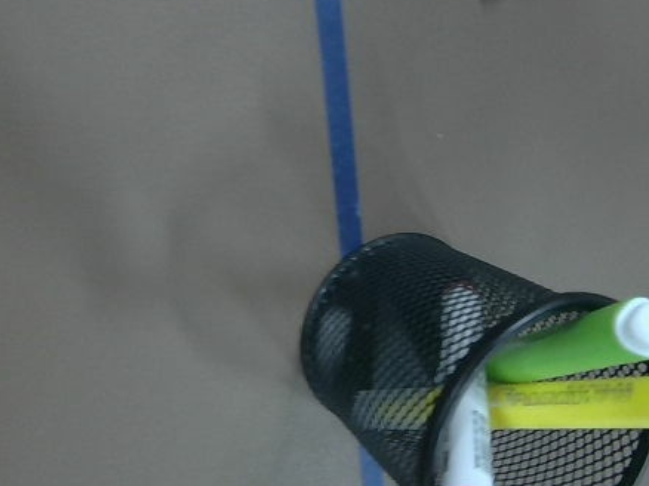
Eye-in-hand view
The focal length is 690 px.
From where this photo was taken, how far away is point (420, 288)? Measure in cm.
It's roughly 23.3 centimetres from the lens.
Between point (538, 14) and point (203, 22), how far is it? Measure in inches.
roughly 5.4 inches
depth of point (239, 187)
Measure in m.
Somewhere near 0.242 metres.
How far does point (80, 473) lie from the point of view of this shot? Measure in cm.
It's 24.3 centimetres away.
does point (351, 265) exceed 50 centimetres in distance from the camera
No
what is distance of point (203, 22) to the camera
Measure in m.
Roughly 0.224 metres.
